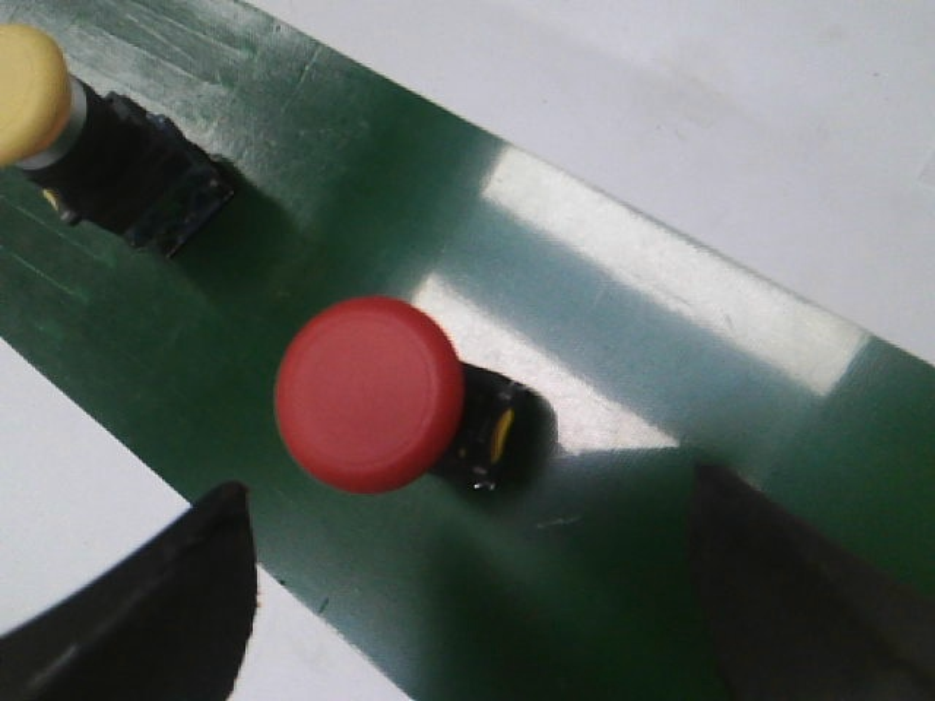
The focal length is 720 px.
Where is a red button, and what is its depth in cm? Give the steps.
Position in the image: (371, 378)
Edges: (300, 464), (437, 328)
Size in pixels = √((437 - 300)² + (464 - 328)²) = 193 px
Actual size ≈ 3.5 cm
Depth = focal length × actual size / size in pixels = 720 × 3.5 / 193 = 13.1 cm
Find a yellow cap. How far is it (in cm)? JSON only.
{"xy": [34, 72], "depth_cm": 16.7}
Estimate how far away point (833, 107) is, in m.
0.26
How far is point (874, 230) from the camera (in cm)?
24.8
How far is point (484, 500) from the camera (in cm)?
19.3
